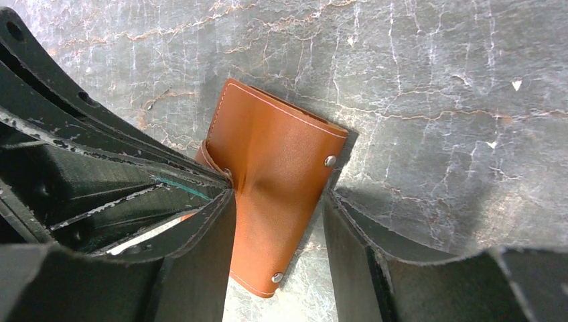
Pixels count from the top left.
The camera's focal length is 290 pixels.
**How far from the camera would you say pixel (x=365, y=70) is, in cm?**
about 14.1 centimeters

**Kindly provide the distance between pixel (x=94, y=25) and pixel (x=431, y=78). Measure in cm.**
about 30.1 centimeters

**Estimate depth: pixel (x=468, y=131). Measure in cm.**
about 11.9 centimeters

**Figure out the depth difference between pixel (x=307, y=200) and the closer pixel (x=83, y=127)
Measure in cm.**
about 3.0 centimeters

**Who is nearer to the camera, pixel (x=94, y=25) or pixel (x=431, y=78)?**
pixel (x=431, y=78)

